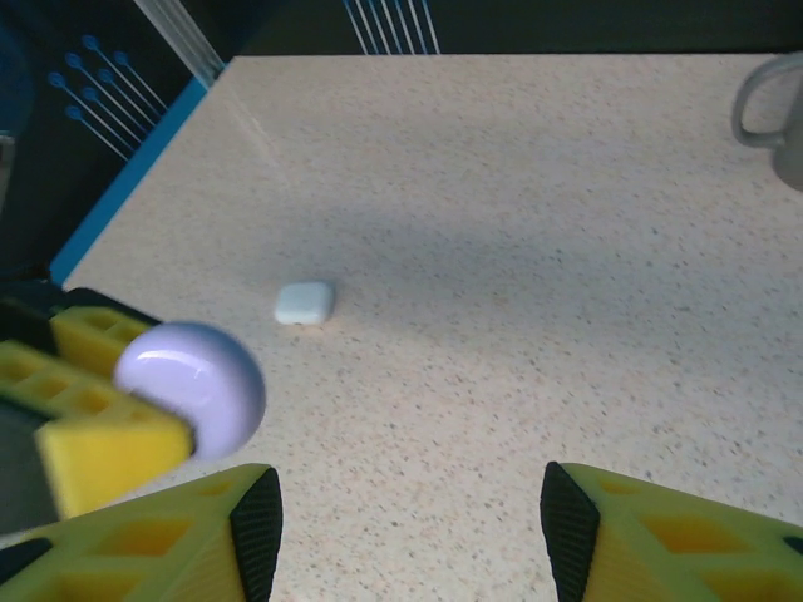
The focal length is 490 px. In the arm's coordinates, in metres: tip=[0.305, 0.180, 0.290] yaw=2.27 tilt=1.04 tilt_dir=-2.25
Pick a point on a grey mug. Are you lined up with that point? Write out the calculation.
Grey mug: pixel (782, 147)
Where the gripper would land, going straight down: (542, 569)
Offset right in the image ≈ 0.228 m
Offset up in the image ≈ 0.283 m
Image right, in the arm's axes = (cos(yaw), sin(yaw)) = (cos(2.27), sin(2.27)) = (-0.644, 0.765)
Image up, in the arm's axes = (-sin(yaw), cos(yaw)) = (-0.765, -0.644)
Move = offset right × image right + offset up × image up = 0.228 × (-0.644, 0.765) + 0.283 × (-0.765, -0.644) = (-0.363, -0.008) m
Target = tip + move = (0.305, 0.180) + (-0.363, -0.008) = (-0.058, 0.172) m
Distance to move = √((-0.363)² + (-0.008)²) = 0.363 m
Lined up (within 0.02 m)? 0.363 ≥ 0.02, so no
